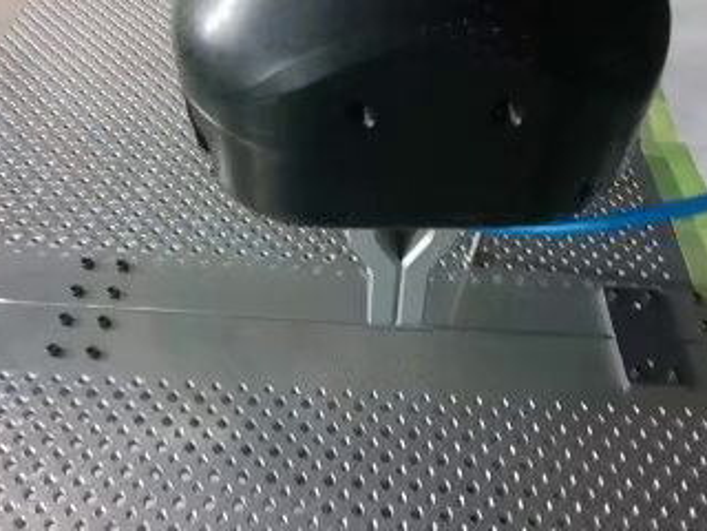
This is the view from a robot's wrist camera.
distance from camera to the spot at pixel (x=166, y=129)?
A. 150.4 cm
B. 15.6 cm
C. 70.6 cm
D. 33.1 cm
C.
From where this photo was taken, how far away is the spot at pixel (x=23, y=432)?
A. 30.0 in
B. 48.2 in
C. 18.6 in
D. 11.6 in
C.
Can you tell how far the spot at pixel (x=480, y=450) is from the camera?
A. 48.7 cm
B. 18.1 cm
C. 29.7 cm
A.
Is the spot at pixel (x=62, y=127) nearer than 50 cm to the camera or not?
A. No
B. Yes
A.
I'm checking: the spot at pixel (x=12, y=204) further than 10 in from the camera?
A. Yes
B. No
A.
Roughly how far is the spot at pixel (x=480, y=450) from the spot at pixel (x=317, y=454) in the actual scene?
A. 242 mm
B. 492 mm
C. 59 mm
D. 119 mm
D.
